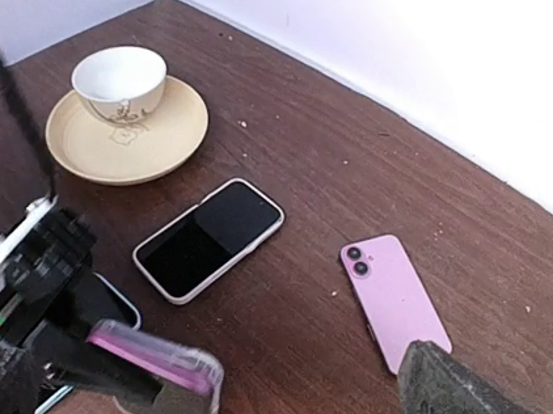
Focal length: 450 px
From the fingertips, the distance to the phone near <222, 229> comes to 13.7 inches.
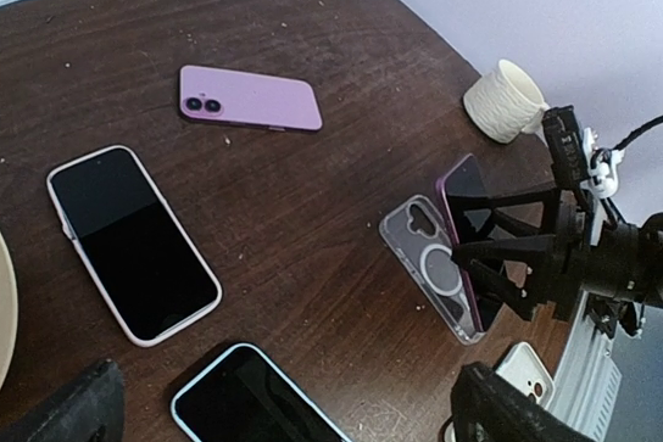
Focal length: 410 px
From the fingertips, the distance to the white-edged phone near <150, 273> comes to 7.9 inches.
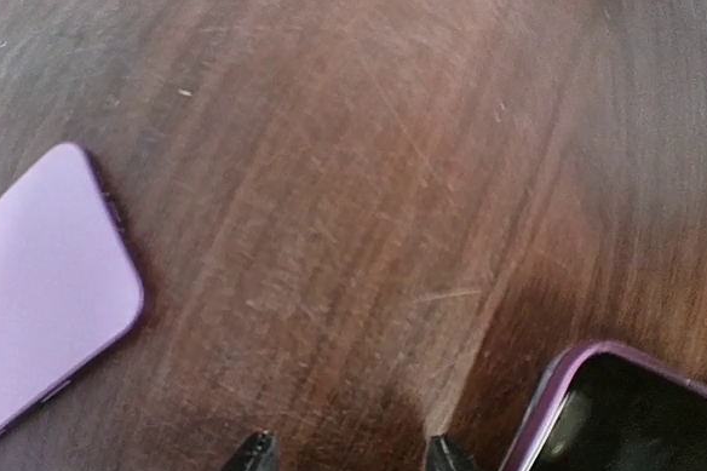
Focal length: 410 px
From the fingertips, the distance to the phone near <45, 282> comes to 4.2 inches.
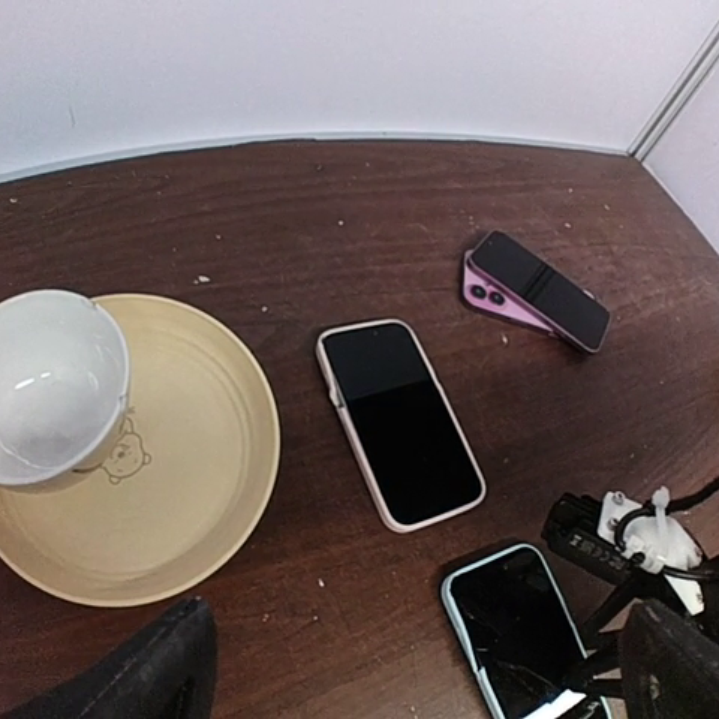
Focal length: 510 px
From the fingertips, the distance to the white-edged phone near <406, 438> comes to 9.5 inches.
